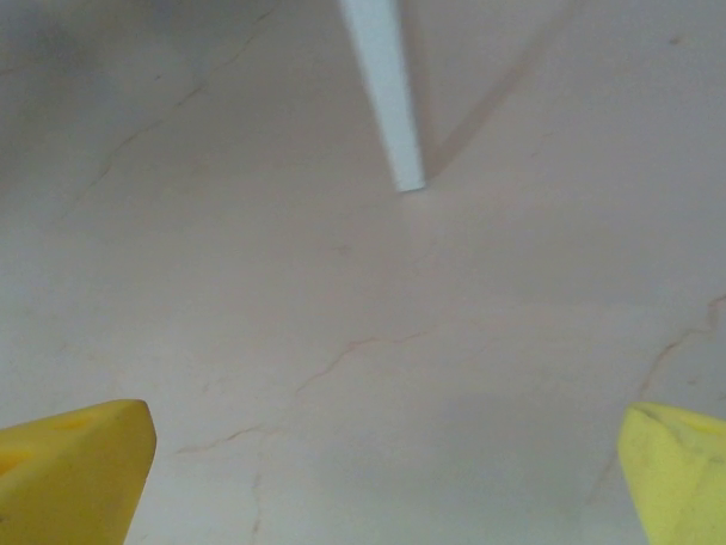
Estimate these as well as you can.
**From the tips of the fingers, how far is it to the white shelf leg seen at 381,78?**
98 mm

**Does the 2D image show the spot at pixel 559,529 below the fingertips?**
yes

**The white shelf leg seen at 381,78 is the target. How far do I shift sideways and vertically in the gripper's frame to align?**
2 mm to the left, then 57 mm up

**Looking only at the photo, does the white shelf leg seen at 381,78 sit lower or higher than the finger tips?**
higher

